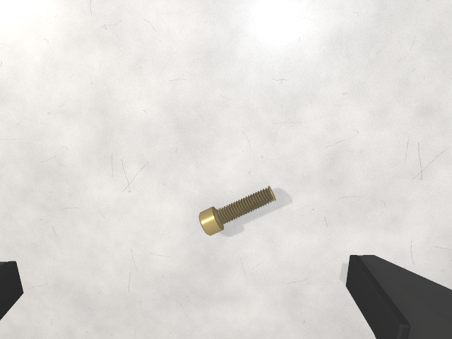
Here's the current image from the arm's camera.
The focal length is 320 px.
sideways alignment to the bolt - Right 0.012 meters.
gripper translation to the spot at (10, 311) - Left 0.167 meters, down 0.136 meters and forward 0.140 meters.
range to the spot at (33, 261) from gripper tips - 0.219 meters.
the bolt depth along approach from the fingertips - 0.118 meters.
the spot at (442, 193) sideways distance from gripper - Right 0.169 meters.
end effector to the spot at (442, 193) axial - 0.118 meters.
